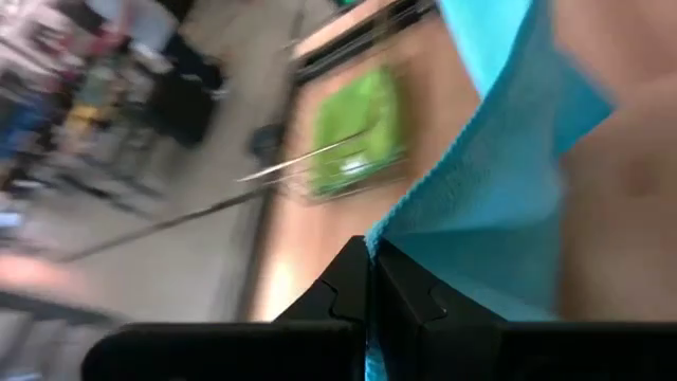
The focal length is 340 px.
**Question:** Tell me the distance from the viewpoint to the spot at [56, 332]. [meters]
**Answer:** 2.643

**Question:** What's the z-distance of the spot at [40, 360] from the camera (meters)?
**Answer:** 2.504

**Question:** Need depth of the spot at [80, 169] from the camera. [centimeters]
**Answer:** 332.9

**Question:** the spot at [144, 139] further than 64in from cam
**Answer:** Yes.

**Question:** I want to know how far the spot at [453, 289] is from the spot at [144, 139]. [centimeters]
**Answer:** 398.5

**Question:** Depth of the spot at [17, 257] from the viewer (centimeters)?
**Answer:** 358.9

